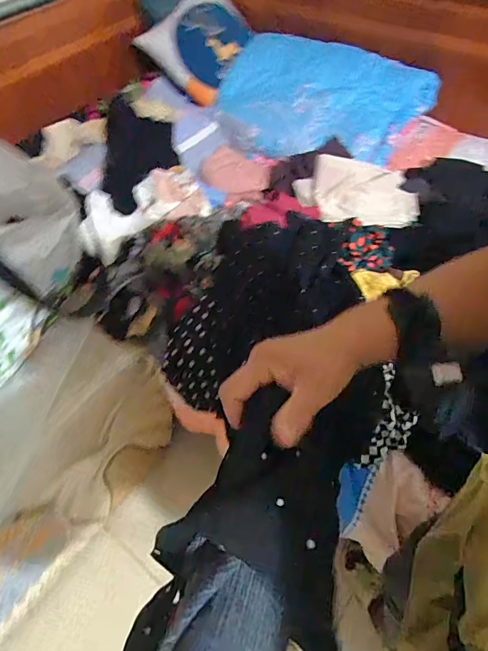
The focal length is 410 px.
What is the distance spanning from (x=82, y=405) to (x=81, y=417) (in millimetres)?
31

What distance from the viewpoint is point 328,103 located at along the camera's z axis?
113.4 cm

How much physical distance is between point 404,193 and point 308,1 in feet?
2.32

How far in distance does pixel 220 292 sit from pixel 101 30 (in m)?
0.97

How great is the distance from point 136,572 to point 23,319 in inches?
29.14

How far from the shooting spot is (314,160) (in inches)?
43.14

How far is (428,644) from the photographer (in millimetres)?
359

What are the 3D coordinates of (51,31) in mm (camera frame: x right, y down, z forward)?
(-552, -844, 1125)

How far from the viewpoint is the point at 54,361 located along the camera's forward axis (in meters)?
0.88

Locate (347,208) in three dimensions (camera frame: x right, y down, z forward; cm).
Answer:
(28.4, -32.5, 109.7)

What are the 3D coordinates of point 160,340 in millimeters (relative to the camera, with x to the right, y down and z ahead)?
(-187, 27, 941)

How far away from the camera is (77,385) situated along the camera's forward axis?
90.7cm

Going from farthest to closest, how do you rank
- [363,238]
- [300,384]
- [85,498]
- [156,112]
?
[156,112]
[85,498]
[363,238]
[300,384]

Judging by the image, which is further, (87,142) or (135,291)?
(87,142)

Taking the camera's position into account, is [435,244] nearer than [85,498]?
Yes

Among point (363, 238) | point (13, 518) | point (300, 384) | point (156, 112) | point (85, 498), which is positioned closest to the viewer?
point (300, 384)

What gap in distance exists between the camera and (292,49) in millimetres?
1222

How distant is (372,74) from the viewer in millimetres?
1116

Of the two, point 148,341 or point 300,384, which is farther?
point 148,341

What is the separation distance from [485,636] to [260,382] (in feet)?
0.68

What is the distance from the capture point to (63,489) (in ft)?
3.16

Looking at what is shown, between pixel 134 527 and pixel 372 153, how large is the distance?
125.5 centimetres

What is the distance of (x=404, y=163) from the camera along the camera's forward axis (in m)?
1.18
